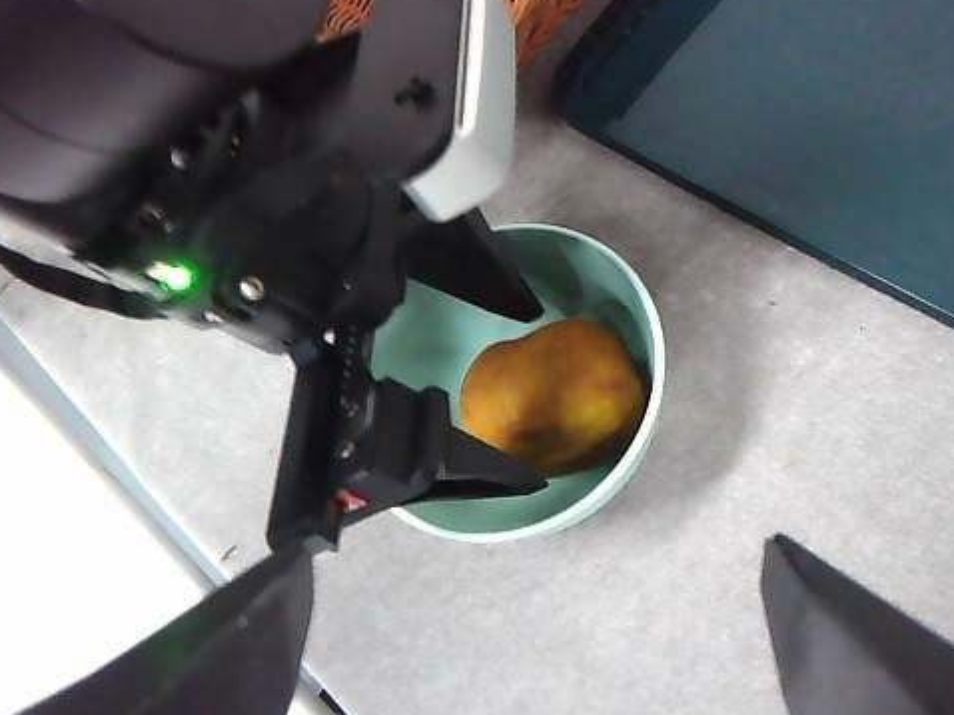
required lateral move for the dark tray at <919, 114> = right
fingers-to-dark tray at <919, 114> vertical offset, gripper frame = up by 0.03 m
